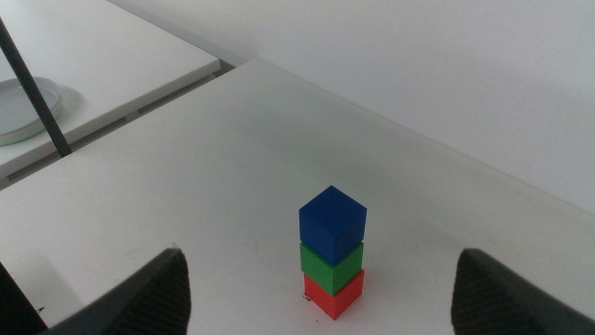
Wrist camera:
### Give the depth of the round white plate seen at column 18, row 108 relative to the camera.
I'd say 80.1 cm.

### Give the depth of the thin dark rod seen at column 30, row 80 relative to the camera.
I'd say 62.8 cm.

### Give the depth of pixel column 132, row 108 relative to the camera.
I'd say 85.6 cm.

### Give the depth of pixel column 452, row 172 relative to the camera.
I'd say 68.9 cm.

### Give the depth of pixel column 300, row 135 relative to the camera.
I'd say 76.2 cm.

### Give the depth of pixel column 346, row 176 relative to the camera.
I'd say 68.5 cm.

